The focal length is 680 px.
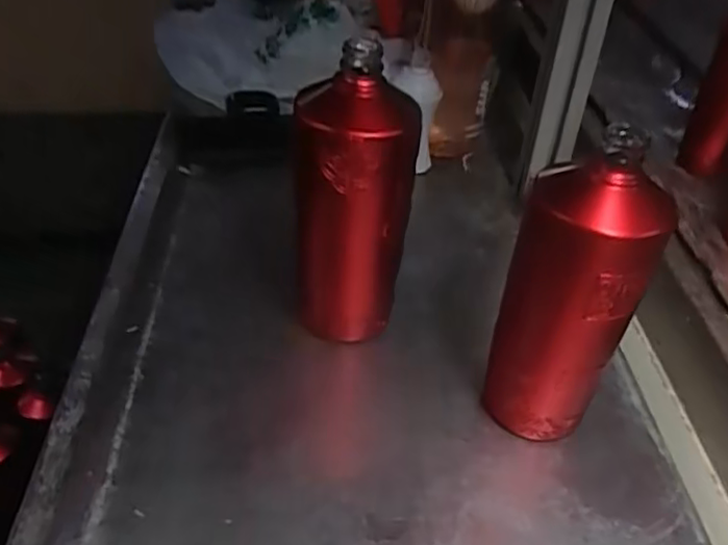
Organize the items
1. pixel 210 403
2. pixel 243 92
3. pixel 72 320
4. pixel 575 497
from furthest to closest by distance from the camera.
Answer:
pixel 72 320
pixel 243 92
pixel 210 403
pixel 575 497

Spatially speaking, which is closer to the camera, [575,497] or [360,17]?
[575,497]

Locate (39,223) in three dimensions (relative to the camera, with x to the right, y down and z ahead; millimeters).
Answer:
(-786, -117, 1706)

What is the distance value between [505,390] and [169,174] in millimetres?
426

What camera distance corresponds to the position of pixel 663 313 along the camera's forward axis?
0.626 metres

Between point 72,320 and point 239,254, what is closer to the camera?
point 239,254

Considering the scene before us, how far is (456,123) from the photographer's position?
0.851 m

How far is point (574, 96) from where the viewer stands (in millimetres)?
741

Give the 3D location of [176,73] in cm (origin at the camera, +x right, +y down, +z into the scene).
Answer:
(-22.1, -23.5, 84.0)

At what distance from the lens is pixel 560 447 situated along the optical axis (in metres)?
0.471

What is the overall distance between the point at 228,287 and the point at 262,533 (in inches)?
9.46

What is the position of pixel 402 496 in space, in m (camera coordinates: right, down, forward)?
(0.025, 0.145, 0.426)

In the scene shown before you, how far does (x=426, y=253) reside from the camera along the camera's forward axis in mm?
645

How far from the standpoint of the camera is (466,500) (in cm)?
43.1

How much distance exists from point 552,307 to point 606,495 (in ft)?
0.459

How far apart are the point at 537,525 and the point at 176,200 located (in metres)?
0.456

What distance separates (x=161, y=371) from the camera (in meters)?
0.498

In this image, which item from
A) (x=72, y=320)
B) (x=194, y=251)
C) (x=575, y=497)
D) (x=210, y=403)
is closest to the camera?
(x=575, y=497)

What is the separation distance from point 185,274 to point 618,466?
1.253ft

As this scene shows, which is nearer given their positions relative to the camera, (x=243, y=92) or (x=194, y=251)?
(x=194, y=251)

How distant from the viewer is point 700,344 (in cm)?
57.3

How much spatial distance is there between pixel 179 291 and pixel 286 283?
9.0 cm

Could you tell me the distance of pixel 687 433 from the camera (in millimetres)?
545
